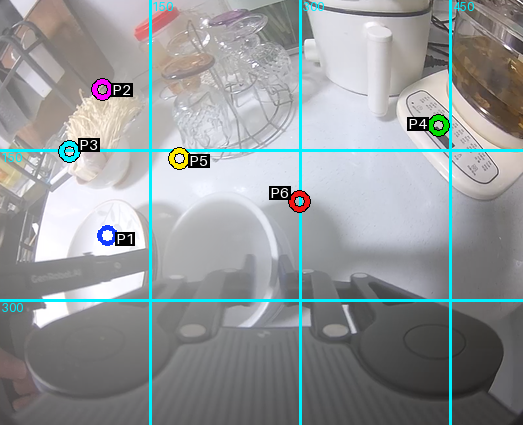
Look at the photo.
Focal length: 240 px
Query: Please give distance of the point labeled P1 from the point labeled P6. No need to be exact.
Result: about 268 millimeters
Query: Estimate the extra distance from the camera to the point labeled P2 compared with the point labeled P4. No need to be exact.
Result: about 162 millimeters
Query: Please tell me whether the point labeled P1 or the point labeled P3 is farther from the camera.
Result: the point labeled P3
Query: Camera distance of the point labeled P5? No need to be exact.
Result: about 346 millimeters
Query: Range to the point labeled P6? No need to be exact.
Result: about 261 millimeters
